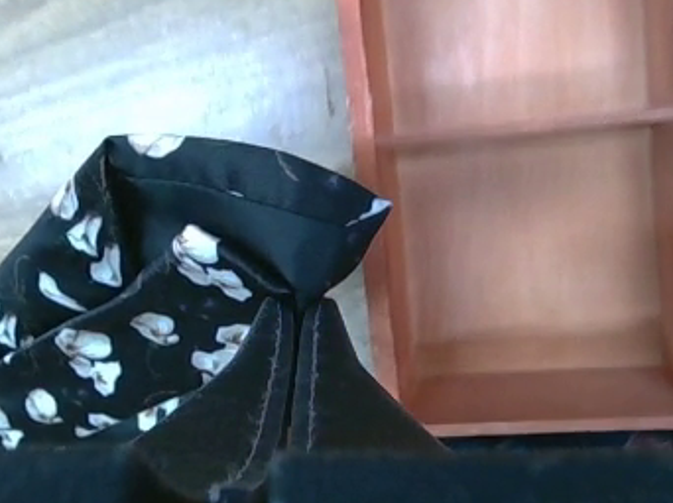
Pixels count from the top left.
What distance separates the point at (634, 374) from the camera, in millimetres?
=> 245 millimetres
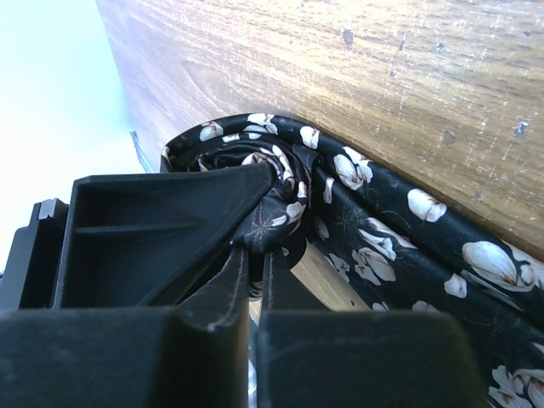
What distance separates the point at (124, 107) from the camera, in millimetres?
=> 631 millimetres
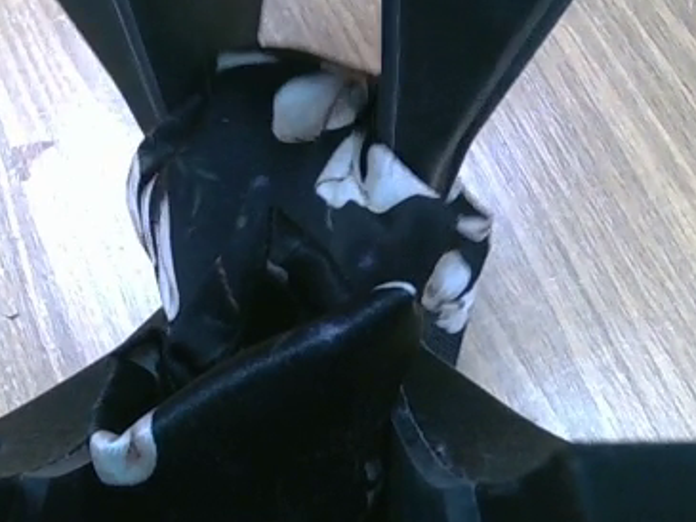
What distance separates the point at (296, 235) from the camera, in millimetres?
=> 101 millimetres
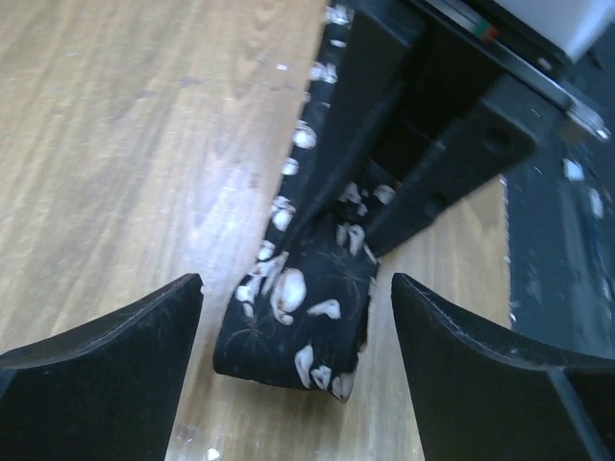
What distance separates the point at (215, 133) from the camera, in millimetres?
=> 229 millimetres
